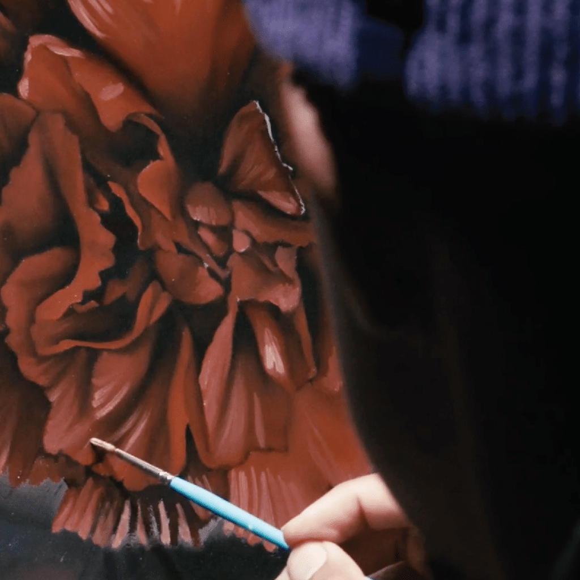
* **the paintbrush at (201, 497) physical width:** 6 mm
* **the paintbrush at (201, 497) distance to camera:** 330 mm
